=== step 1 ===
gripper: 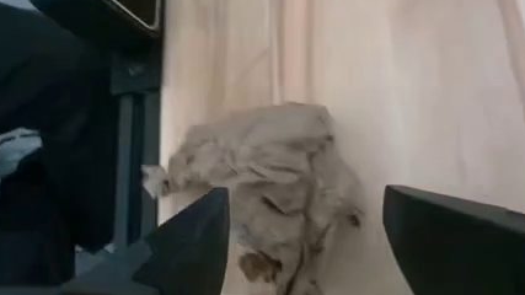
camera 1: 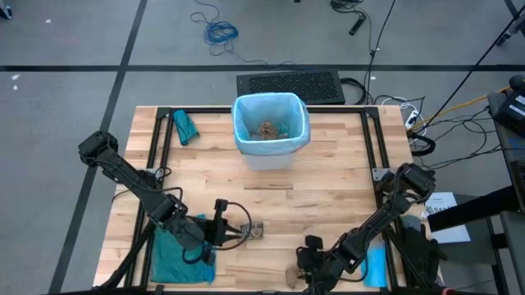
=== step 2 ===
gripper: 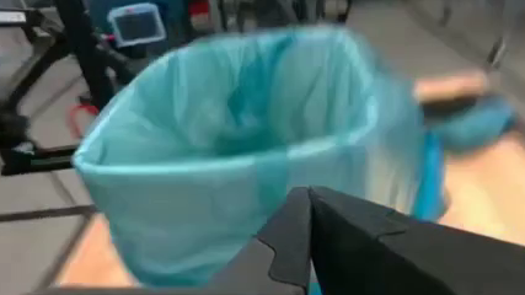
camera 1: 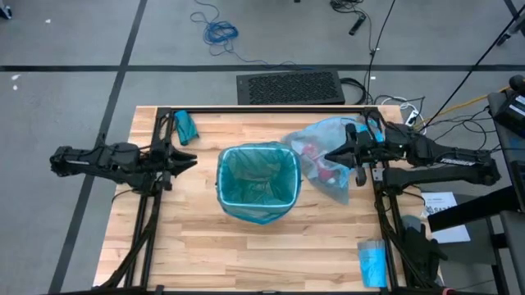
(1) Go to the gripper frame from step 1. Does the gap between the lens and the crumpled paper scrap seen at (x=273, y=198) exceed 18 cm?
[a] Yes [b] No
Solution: b
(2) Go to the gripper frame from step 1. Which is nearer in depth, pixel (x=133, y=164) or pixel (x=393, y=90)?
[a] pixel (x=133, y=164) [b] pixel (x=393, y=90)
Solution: b
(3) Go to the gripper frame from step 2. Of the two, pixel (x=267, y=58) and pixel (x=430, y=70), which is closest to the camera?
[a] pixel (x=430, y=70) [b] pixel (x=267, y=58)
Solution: b
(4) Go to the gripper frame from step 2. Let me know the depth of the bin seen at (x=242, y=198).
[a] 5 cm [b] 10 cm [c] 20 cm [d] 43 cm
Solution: c
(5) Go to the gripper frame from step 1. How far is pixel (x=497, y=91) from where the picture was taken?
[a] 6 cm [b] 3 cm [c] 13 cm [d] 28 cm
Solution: c
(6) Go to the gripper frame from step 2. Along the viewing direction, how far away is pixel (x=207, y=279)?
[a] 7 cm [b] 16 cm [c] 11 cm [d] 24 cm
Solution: d
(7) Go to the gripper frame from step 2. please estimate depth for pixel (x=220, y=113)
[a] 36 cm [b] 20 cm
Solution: a
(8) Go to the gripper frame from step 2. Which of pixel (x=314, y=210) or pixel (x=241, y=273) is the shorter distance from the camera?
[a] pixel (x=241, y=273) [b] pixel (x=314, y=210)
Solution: a
